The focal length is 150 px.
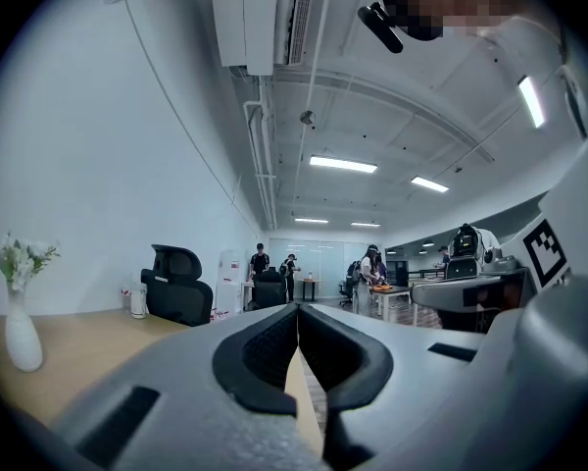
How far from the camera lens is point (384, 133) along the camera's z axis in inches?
89.51

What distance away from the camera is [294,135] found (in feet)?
8.617

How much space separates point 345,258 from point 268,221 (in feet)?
10.261

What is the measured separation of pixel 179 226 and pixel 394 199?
6011mm

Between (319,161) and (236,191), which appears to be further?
(236,191)

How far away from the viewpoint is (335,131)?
2.434m

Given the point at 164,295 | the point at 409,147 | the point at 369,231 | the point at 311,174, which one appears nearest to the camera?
the point at 164,295

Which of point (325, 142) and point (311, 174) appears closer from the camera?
point (325, 142)

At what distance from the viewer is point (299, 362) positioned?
1.457ft

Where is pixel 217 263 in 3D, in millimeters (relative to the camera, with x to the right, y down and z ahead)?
(-1076, 398, 1911)

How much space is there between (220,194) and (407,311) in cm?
453.6

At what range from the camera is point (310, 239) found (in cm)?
541.2

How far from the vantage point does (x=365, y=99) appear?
1669 millimetres

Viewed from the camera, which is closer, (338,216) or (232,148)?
(232,148)

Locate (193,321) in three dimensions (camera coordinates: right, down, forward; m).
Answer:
(-0.520, 0.451, 0.620)

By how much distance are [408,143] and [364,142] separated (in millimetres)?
1005

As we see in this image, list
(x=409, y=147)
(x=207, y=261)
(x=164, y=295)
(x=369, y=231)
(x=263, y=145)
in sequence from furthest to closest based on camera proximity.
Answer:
(x=369, y=231) > (x=409, y=147) > (x=263, y=145) > (x=207, y=261) > (x=164, y=295)

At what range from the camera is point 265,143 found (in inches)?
73.02

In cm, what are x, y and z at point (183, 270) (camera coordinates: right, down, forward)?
(-56.7, 18.4, 64.7)

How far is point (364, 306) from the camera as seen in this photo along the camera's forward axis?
8.078 ft

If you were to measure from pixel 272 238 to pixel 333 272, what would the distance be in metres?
2.545

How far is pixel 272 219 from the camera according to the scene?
479.3 centimetres

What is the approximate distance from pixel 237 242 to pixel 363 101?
339.0 centimetres
